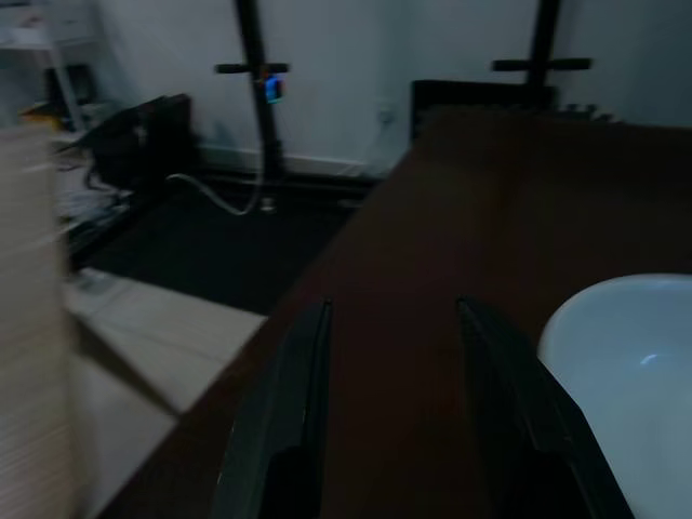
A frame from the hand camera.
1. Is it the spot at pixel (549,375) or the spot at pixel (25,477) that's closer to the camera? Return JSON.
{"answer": "spot at pixel (549,375)"}
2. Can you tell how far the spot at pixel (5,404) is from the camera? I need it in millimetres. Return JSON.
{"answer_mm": 205}
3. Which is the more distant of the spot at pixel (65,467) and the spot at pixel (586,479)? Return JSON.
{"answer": "spot at pixel (65,467)"}
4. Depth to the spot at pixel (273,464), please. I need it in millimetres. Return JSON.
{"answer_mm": 64}
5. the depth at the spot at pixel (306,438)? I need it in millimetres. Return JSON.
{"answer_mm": 68}
